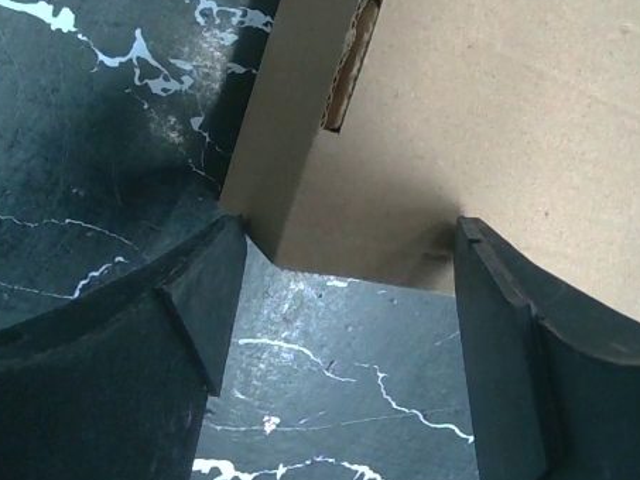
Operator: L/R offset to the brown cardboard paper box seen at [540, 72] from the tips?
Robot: 4.8 cm right.
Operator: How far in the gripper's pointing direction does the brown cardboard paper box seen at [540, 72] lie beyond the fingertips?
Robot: Roughly 2.9 cm.
